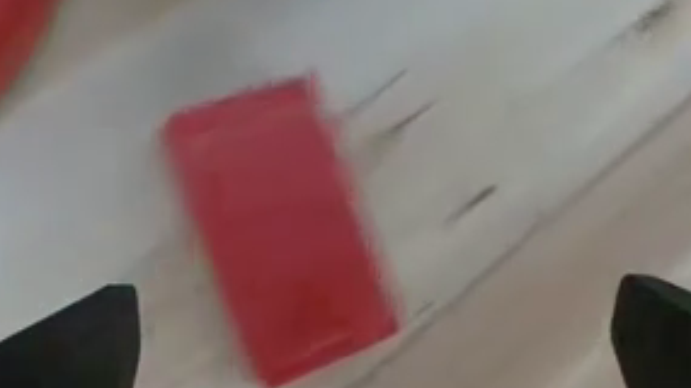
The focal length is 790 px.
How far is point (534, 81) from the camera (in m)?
0.207
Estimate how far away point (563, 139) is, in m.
0.208
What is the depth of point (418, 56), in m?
0.199
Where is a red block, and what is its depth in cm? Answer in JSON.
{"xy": [280, 229], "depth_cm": 17.0}
